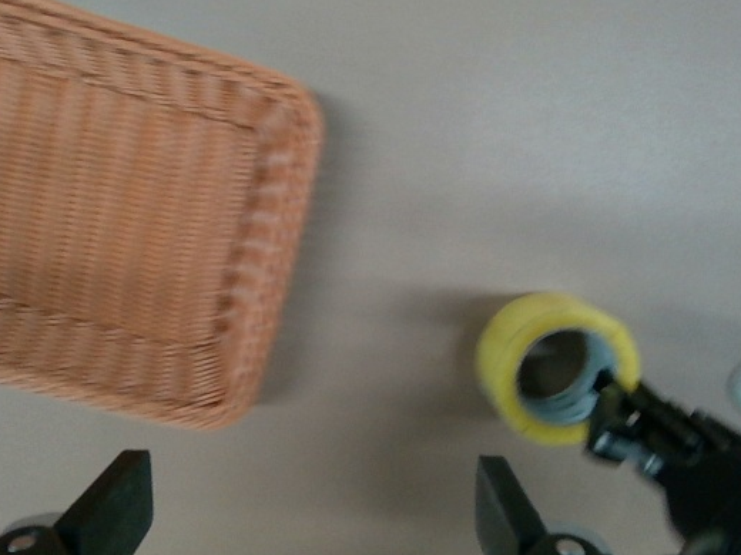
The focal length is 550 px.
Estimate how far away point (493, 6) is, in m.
0.395
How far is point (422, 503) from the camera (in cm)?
48.2
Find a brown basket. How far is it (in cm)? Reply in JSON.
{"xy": [99, 177], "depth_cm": 39.8}
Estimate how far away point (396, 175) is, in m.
0.417
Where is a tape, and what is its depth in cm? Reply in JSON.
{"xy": [549, 411], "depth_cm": 42.9}
